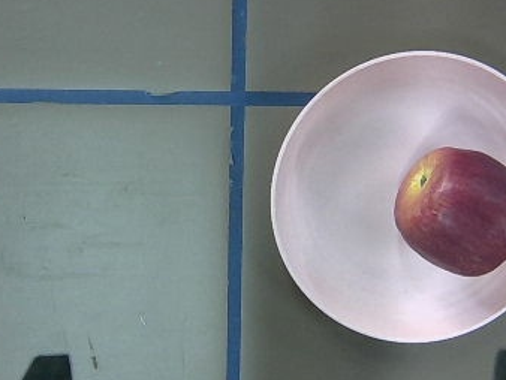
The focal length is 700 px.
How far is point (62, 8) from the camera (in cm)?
47.7
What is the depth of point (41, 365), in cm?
13.7
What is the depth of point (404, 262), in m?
0.497
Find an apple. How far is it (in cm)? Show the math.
Pixel: (461, 208)
Opposite edges: (435, 263), (489, 156)
Size in pixels = sqrt((489 - 435)^2 + (263 - 156)^2) = 120 px
Physical size: about 7.4 cm
Distance = focal length * physical size / size in pixels = 700 * 7.4 / 120 = 43.2 cm
